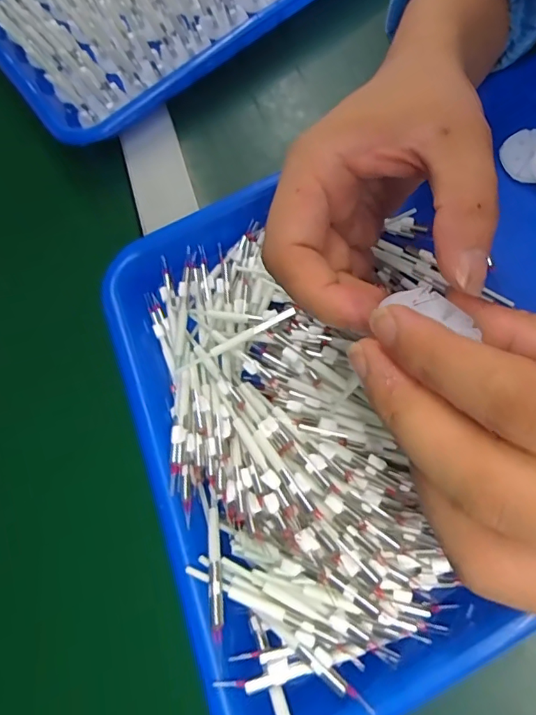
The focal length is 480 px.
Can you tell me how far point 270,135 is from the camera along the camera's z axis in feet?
1.067

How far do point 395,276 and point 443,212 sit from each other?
11.2 cm

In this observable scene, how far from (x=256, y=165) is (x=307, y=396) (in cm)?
17.0

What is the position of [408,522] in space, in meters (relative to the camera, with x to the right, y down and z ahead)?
(0.061, 0.065, 0.215)

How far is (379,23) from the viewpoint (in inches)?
12.50

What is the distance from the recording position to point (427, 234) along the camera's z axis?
26.8 centimetres

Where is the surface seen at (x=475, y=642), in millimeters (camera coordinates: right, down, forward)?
(83, 106, 207)

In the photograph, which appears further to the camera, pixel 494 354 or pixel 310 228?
pixel 310 228

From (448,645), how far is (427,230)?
7.67 inches

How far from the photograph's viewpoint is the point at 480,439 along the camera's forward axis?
127mm

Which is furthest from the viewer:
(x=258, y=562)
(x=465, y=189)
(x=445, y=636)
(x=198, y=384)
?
(x=198, y=384)

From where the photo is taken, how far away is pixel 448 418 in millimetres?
133

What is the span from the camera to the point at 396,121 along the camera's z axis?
0.165 m

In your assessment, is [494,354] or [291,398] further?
[291,398]

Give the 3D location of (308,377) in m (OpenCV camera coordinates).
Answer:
(0.022, 0.006, 0.246)

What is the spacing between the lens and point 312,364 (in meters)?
0.243

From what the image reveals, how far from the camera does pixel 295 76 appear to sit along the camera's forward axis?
1.085ft

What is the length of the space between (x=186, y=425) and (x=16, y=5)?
37.3 cm

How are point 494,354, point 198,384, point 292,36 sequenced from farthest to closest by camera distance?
point 292,36 → point 198,384 → point 494,354

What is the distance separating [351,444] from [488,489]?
0.366ft

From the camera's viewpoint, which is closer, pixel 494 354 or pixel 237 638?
pixel 494 354

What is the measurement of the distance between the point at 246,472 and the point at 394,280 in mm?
125

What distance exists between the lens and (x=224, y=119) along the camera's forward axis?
1.120ft
